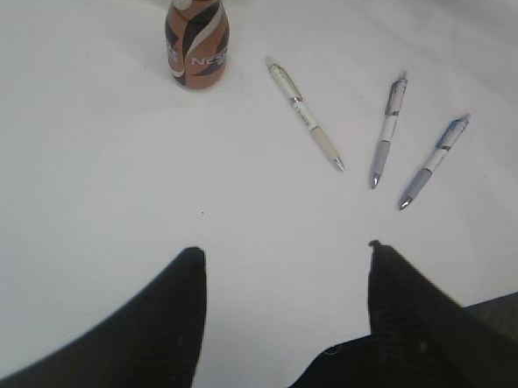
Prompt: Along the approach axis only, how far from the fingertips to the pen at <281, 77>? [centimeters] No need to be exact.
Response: 37 cm.

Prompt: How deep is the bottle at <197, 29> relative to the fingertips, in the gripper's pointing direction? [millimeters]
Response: 272 mm in the pointing direction.

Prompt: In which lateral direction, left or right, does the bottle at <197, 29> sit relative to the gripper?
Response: Left.

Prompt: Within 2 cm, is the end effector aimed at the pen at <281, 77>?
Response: yes

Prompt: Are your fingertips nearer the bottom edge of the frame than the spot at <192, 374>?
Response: No.

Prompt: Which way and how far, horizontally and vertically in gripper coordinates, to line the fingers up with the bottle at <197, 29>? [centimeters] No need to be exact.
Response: The gripper should go 7 cm to the left and 5 cm up.

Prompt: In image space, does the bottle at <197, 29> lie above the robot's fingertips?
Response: Yes.

